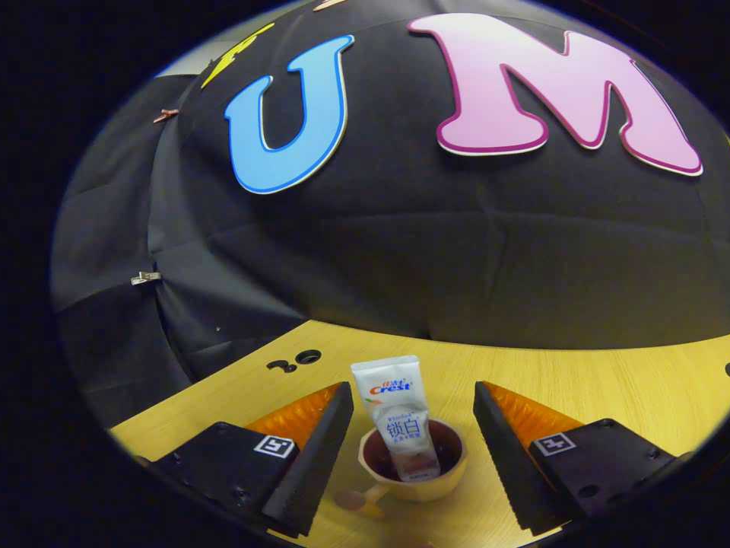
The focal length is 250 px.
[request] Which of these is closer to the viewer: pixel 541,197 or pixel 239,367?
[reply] pixel 541,197
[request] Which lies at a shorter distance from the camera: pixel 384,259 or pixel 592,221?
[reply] pixel 592,221
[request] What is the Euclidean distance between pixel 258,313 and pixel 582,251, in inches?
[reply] ~27.5 inches
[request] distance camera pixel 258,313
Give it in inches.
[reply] ~24.1 inches
